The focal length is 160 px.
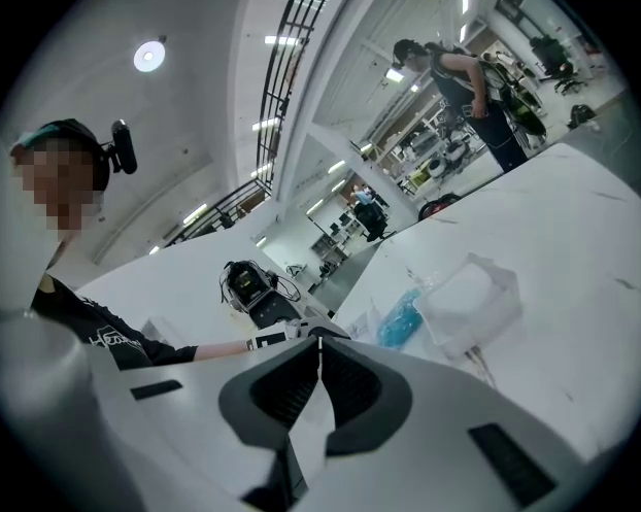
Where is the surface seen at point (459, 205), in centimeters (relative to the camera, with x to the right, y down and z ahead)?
(39.3, -14.7, 34.7)

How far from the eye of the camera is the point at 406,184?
4.00 m

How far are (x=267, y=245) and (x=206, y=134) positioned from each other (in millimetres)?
3957

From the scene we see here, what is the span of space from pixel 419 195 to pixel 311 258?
137.88 inches

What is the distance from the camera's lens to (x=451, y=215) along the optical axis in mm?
349

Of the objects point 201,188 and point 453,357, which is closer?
point 453,357

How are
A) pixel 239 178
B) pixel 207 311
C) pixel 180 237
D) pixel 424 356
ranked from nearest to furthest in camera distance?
pixel 424 356
pixel 207 311
pixel 180 237
pixel 239 178

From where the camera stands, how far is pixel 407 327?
21.8 cm

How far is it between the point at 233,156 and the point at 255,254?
403.8 centimetres

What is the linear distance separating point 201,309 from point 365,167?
3061mm

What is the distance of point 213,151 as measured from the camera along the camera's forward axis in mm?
3984

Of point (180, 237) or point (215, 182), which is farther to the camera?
point (215, 182)

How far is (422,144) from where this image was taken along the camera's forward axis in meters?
1.69

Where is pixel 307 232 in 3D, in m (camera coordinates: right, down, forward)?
(-0.430, -0.793, 5.155)

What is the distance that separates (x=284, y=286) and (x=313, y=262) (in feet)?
9.49

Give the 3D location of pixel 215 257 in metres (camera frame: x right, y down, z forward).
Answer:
(-1.468, 0.006, 1.952)

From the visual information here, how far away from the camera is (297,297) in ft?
5.86

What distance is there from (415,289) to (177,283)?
8.308 ft

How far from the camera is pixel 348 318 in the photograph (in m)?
0.42

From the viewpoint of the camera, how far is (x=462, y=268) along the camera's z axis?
8.56 inches

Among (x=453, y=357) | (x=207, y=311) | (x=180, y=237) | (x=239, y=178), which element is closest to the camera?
(x=453, y=357)

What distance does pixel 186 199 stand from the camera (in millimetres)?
4528
